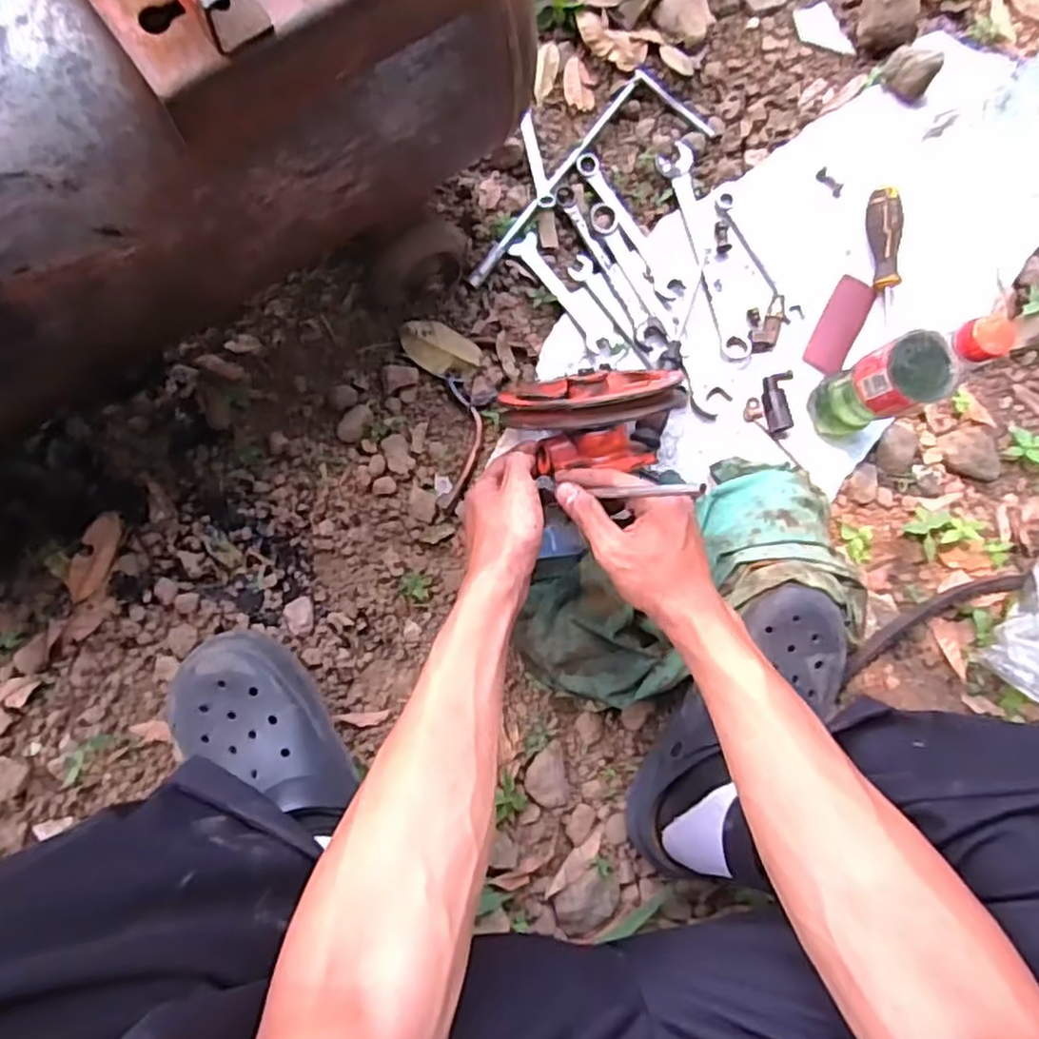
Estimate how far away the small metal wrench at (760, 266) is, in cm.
68.8
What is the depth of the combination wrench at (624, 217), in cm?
68.5
